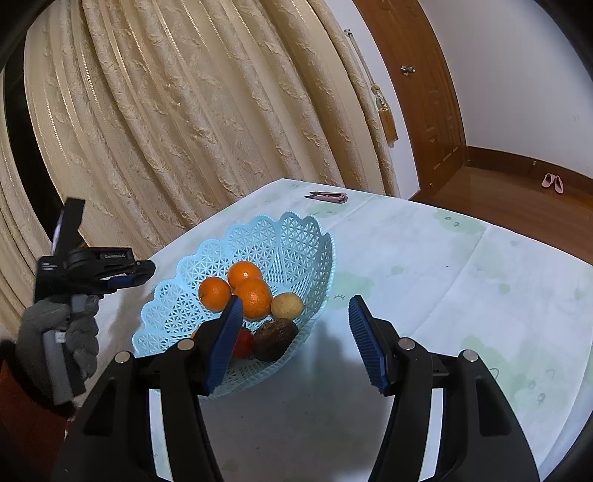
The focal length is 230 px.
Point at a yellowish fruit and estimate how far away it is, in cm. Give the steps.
Pixel: (287, 305)
Edges: (271, 304), (304, 308)
Size in the image = sqrt((304 - 271)^2 + (308 - 304)^2) = 33 px
Actual size ≈ 2.7 cm
Depth = focal length * actual size / size in the image = 230 * 2.7 / 33 = 18.8 cm
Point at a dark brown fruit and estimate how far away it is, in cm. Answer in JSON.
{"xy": [274, 335], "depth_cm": 15.0}
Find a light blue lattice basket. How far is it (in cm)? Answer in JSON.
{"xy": [295, 258], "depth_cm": 23.3}
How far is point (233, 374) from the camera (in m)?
0.160
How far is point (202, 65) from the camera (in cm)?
55.4
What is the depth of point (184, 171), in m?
0.672
